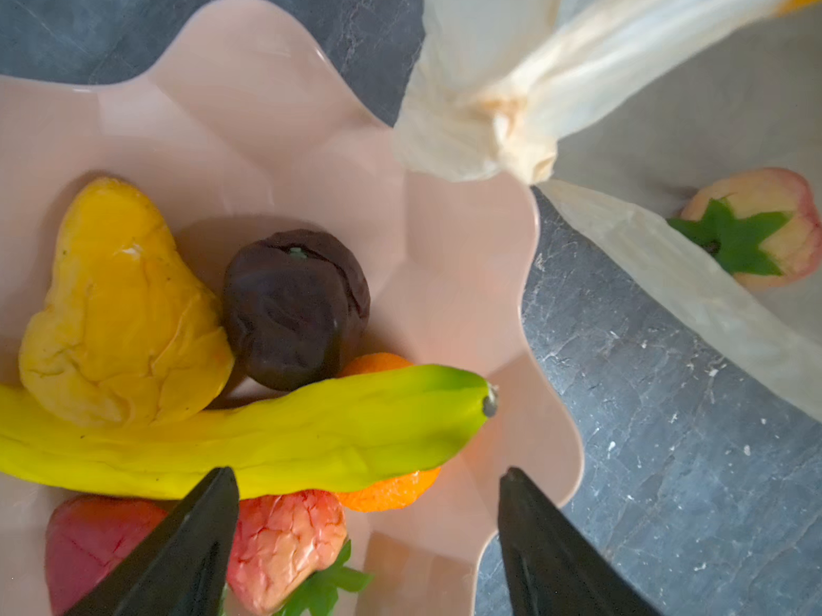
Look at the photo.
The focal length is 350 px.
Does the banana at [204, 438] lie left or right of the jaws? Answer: The answer is left.
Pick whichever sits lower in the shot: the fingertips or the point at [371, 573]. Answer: In the shot, the point at [371, 573] appears lower than the fingertips.
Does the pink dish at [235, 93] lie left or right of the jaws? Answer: The answer is left.
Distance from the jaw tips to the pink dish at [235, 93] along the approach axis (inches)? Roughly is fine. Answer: The pink dish at [235, 93]: 3 in.
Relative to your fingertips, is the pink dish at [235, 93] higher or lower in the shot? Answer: The pink dish at [235, 93] is higher in the shot.
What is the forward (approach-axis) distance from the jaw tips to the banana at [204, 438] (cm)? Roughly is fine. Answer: It's 3 cm.
